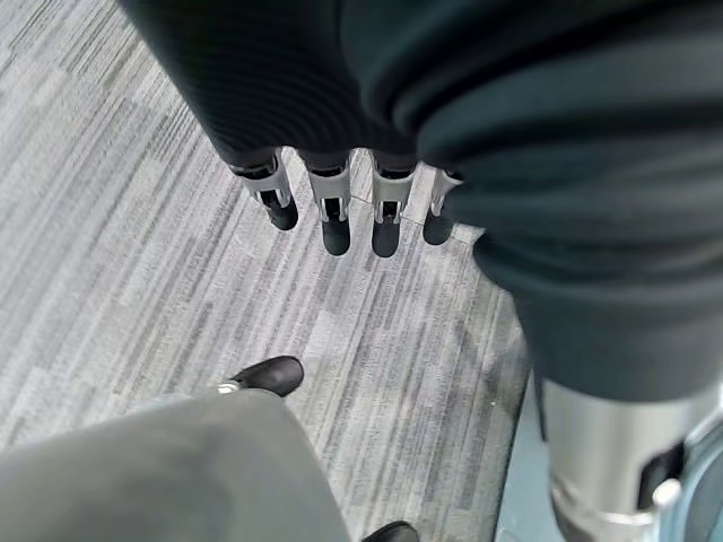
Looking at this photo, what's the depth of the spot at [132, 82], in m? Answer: Approximately 0.538m.
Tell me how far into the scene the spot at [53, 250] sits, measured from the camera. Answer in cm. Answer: It's roughly 47.5cm from the lens.
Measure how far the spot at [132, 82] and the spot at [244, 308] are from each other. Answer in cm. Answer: About 39.0cm.
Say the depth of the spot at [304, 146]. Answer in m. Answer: Somewhere near 0.091m.
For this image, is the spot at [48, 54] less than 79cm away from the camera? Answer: yes
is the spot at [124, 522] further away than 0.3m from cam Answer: no
